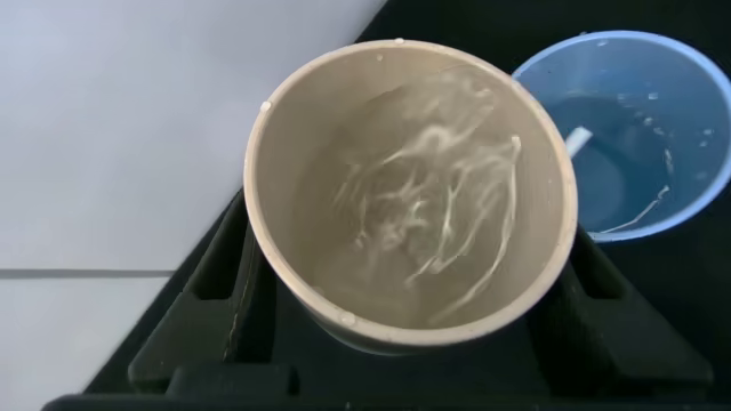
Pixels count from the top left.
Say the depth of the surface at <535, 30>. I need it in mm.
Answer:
225 millimeters
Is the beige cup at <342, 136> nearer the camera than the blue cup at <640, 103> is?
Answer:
yes
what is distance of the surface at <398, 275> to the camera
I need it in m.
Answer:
0.135 meters
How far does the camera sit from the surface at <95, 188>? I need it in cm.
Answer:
23.2 centimeters
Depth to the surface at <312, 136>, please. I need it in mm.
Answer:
108 millimeters
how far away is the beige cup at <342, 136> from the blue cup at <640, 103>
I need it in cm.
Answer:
12.5 centimeters
